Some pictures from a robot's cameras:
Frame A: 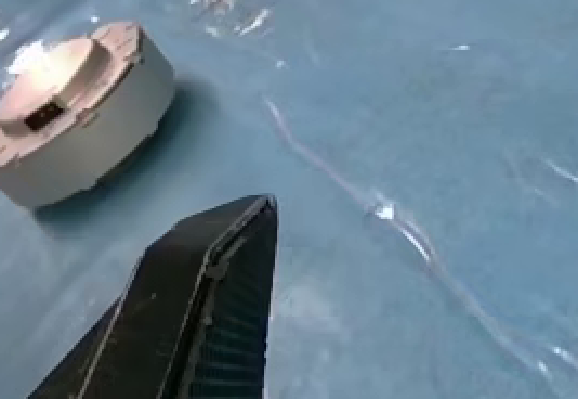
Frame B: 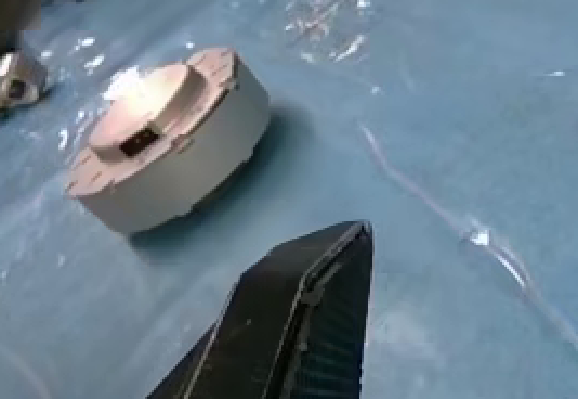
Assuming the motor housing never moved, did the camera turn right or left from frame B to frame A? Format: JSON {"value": "right"}
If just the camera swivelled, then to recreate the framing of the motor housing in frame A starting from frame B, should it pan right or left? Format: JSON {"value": "right"}
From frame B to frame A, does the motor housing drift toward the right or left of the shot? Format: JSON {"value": "left"}
